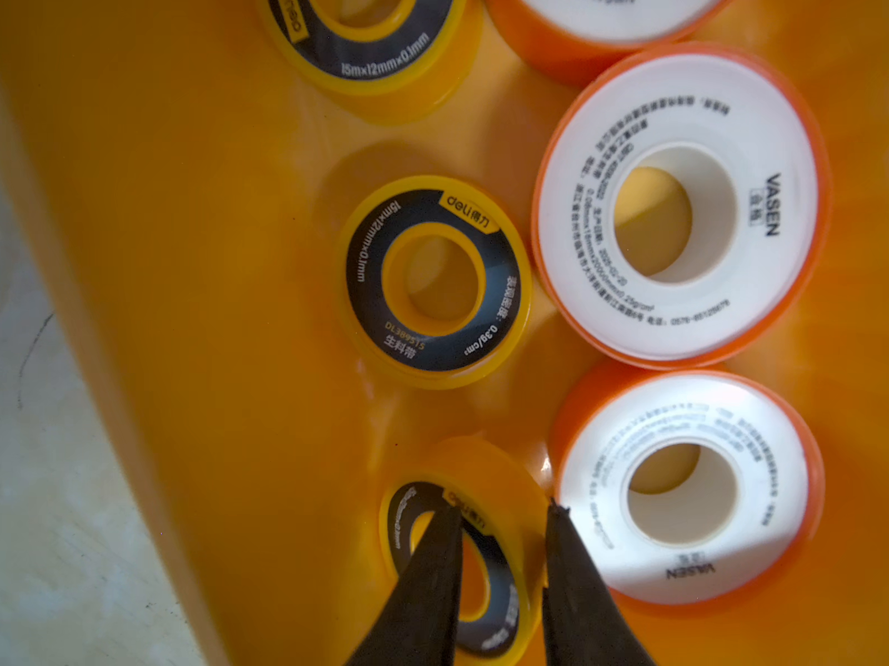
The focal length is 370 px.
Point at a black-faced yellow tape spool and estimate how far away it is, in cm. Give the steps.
Position in the image: (389, 67)
Opposite edges: (291, 62), (473, 62)
Size in pixels = 473 - 291 = 182 px
Real size ~ 4.6 cm
Distance = focal length * real size / size in pixels = 370 * 4.6 / 182 = 9.4 cm
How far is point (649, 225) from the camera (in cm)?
10.3
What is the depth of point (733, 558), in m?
0.10
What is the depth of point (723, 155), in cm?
8.6
